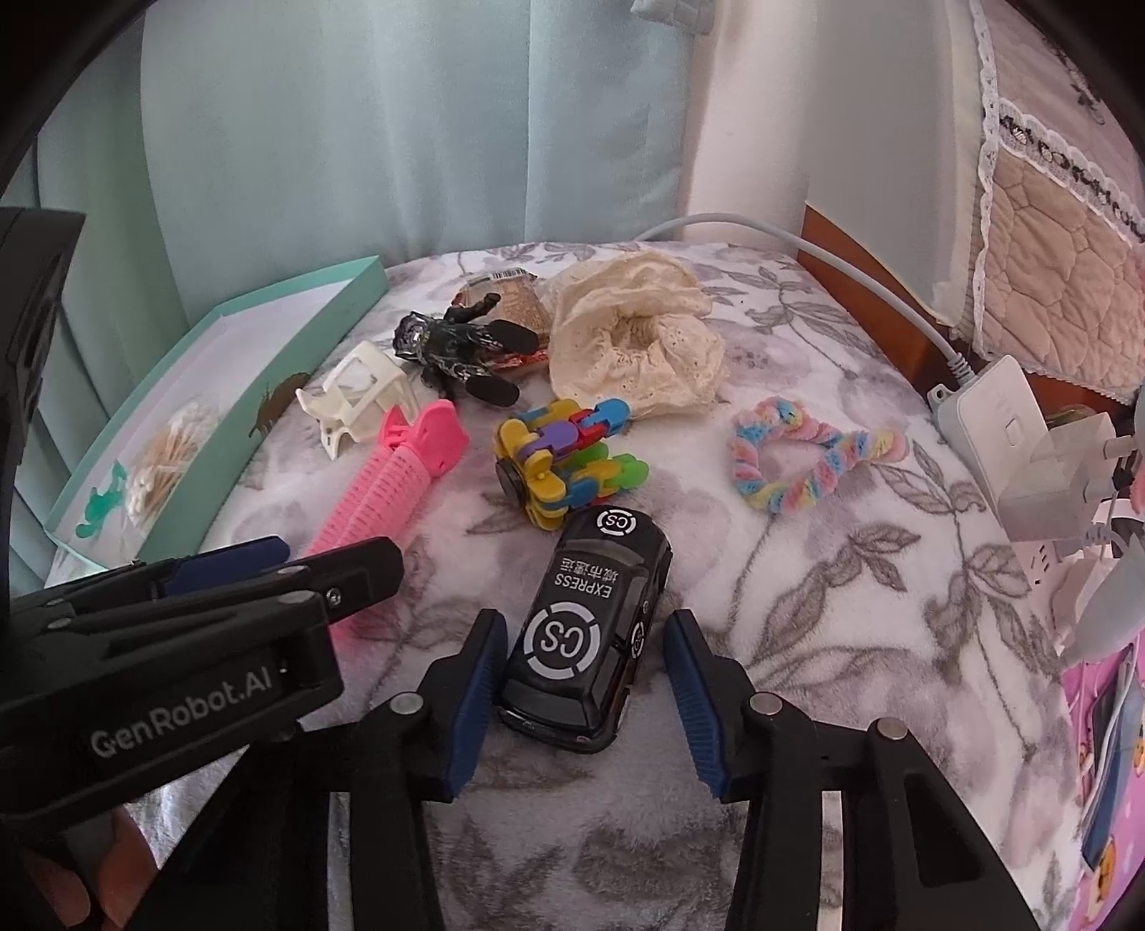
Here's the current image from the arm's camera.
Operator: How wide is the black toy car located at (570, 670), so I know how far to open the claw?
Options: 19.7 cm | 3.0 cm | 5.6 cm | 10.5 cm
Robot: 3.0 cm
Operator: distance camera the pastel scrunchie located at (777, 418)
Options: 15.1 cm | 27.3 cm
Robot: 15.1 cm
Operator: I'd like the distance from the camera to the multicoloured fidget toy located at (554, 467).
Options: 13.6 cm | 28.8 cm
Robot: 13.6 cm
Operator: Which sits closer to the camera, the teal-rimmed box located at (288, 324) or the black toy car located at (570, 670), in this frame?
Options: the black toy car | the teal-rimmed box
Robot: the black toy car
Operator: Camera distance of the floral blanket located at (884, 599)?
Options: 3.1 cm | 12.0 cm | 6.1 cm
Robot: 12.0 cm
